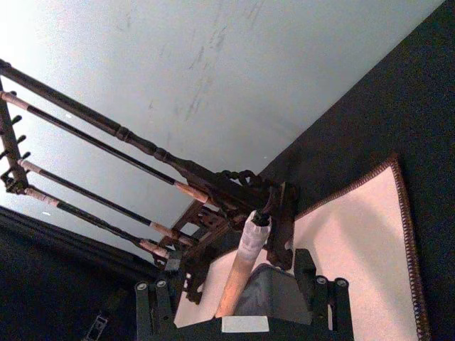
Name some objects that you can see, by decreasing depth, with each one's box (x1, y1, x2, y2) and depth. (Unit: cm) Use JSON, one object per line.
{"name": "dark wooden brush rack", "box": [0, 60, 299, 303], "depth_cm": 28.3}
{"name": "white felt mat", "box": [175, 161, 418, 341], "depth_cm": 21.3}

